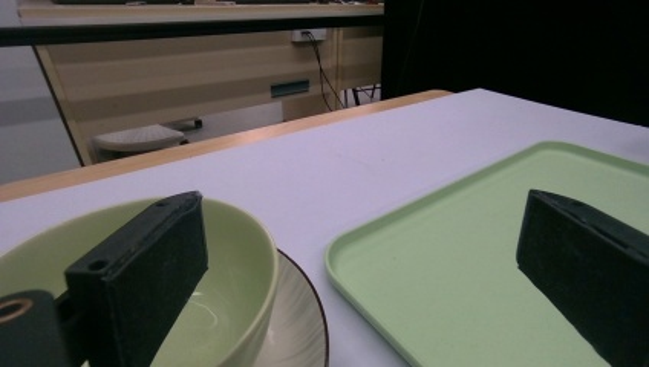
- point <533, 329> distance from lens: 19.6 centimetres
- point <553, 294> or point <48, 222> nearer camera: point <553, 294>
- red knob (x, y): red knob not visible
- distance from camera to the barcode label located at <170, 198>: can't see any barcode label
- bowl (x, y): <236, 266>
